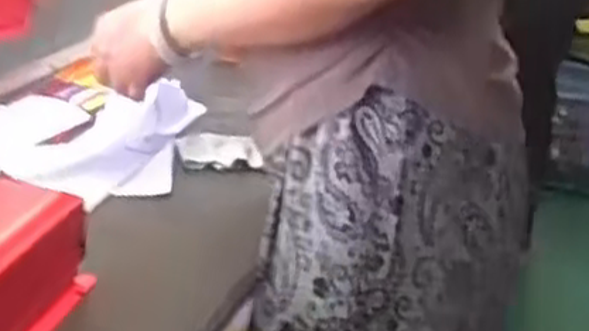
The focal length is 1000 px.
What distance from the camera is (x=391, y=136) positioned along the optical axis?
2.396 ft

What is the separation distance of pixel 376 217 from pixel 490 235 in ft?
0.34

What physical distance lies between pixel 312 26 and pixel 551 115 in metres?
2.10

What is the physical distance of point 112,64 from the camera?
806 millimetres

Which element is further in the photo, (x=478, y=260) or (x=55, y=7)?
(x=55, y=7)

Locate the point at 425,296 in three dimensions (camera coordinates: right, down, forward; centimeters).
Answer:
(10.1, 10.0, 77.0)

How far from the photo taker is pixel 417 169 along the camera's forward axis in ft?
2.40

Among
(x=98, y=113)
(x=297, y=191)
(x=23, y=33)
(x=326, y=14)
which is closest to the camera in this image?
(x=326, y=14)

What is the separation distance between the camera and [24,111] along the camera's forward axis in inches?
38.70

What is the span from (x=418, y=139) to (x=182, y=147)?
0.33 m

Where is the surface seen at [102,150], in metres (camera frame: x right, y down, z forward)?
(-0.189, -0.015, 0.973)

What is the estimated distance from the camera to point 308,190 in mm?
761

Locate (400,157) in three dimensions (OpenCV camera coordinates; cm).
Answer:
(7.8, -0.6, 73.7)

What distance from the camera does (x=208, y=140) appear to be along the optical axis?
102.0 cm

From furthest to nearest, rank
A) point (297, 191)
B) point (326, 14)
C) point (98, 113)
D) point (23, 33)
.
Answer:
point (23, 33), point (98, 113), point (297, 191), point (326, 14)

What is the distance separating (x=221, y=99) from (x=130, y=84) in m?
0.34

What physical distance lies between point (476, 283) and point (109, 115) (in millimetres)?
426

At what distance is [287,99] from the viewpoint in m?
0.78

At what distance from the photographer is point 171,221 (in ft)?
2.71

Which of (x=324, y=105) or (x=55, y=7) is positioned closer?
(x=324, y=105)

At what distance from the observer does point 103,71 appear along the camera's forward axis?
82.7 cm

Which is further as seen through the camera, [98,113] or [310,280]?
[98,113]

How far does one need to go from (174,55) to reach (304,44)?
0.391 feet
